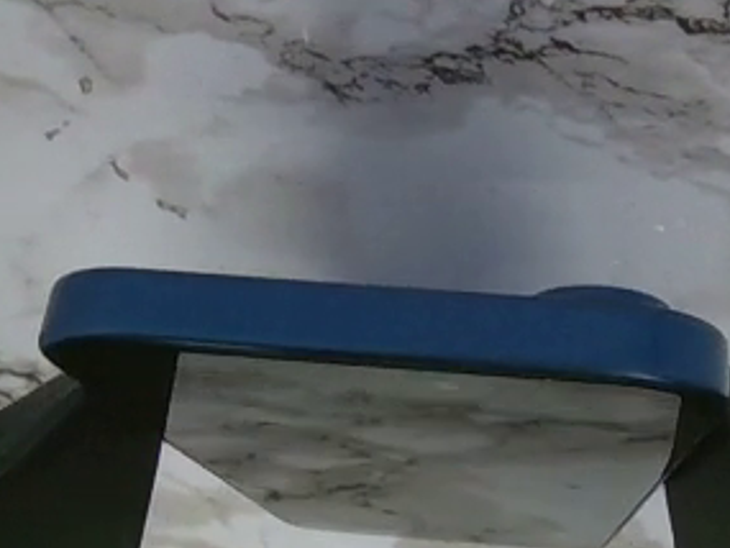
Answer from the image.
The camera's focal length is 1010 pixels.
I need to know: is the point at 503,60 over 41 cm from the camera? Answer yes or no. no
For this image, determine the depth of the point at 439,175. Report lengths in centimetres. I'd estimate 18.2 cm.
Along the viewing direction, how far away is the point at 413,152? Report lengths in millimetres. 181 mm or so.
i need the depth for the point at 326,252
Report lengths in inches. About 7.8 in.
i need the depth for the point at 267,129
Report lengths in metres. 0.184 m from the camera.
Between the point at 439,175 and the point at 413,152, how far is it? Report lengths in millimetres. Somewhere around 6 mm.
